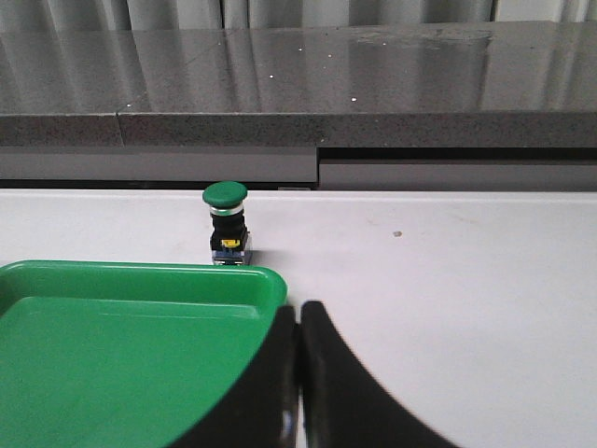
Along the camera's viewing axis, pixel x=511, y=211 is 494 millimeters out.
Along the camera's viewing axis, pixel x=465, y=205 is 507 millimeters out.
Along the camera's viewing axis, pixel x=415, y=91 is 554 millimeters out.
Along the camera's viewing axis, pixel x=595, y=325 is 348 millimeters out.
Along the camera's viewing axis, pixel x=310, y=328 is 97 millimeters out.
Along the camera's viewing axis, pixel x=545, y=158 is 517 millimeters out.
